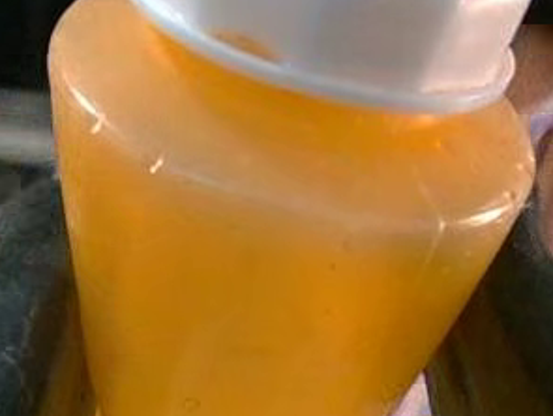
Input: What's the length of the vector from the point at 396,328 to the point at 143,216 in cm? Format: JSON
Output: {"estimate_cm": 2.5}
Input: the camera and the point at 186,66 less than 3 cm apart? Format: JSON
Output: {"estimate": false}
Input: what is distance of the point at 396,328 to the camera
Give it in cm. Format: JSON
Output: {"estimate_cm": 7.0}
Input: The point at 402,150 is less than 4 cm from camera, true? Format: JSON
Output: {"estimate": false}
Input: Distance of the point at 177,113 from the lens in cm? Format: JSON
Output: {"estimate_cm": 5.9}
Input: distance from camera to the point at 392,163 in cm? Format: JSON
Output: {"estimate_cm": 6.2}
